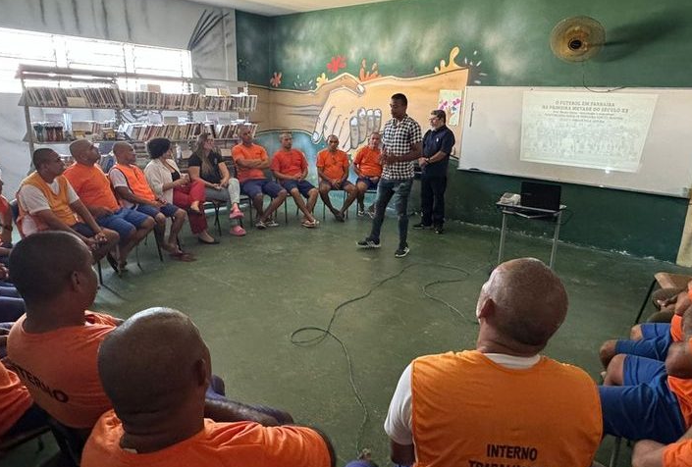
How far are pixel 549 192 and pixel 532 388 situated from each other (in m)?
3.16

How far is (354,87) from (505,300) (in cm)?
663

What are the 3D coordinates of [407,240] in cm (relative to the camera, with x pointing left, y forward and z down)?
(-73, 526, 9)

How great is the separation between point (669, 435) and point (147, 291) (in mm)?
3530

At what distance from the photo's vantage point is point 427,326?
3.15 meters

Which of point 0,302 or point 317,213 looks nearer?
point 0,302

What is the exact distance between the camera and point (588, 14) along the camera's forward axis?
472 cm

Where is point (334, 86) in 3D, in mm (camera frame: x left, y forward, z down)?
(176, 7489, -2409)

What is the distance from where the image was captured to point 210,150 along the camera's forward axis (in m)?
5.70

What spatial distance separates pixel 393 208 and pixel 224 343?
13.8 ft

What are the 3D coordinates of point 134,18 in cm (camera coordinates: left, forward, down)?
(301, 675, -310)

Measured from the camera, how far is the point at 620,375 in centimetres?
183

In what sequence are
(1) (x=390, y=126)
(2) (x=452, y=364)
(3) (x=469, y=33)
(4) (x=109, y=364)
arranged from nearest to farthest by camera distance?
(4) (x=109, y=364) < (2) (x=452, y=364) < (1) (x=390, y=126) < (3) (x=469, y=33)

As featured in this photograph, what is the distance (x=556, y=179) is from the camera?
522 centimetres

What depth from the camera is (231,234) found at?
5.42 meters

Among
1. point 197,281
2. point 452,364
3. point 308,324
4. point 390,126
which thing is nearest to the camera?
point 452,364

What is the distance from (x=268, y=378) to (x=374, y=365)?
24.0 inches

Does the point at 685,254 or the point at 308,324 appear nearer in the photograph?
the point at 308,324

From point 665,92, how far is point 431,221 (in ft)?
9.55

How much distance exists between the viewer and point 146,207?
459 centimetres

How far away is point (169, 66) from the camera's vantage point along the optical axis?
742cm

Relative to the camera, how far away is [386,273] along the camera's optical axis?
165 inches
